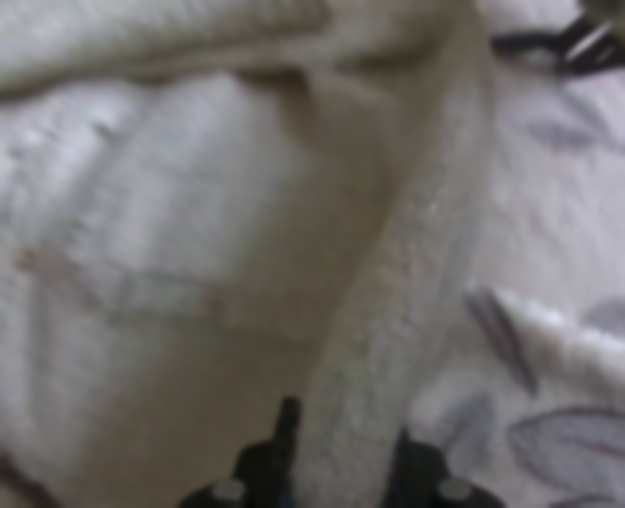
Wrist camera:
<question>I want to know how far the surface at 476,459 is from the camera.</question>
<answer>Approx. 5.9 inches</answer>
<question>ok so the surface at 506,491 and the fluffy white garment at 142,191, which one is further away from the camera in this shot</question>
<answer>The fluffy white garment at 142,191</answer>
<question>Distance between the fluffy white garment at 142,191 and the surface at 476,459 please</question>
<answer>Approx. 7.9 inches</answer>
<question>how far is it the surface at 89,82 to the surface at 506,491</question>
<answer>Approx. 13.1 inches</answer>
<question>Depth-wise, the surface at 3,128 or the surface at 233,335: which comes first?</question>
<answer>The surface at 233,335</answer>
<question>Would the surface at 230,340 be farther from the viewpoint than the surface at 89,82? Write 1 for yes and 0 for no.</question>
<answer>0</answer>
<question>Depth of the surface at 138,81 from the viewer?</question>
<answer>Approx. 9.1 inches</answer>
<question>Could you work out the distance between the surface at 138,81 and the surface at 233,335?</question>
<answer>Approx. 6.8 inches</answer>
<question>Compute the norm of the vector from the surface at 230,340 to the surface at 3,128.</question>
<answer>Approx. 9.5 inches</answer>
